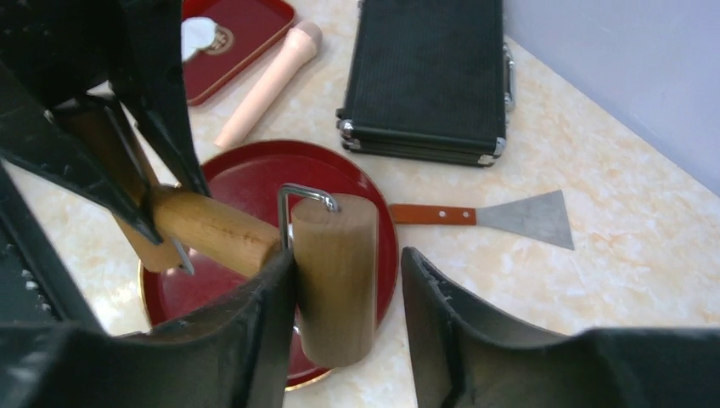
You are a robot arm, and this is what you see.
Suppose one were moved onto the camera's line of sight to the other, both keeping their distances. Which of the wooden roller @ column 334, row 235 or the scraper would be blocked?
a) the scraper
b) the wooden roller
a)

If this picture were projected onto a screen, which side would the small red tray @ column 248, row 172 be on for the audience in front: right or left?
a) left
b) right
a)

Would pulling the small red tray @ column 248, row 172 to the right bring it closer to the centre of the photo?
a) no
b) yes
b)

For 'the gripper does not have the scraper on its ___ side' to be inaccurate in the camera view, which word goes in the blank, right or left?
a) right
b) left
a)

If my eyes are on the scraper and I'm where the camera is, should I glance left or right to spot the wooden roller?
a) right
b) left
b)

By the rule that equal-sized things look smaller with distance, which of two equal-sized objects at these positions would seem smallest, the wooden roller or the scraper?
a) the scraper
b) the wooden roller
a)

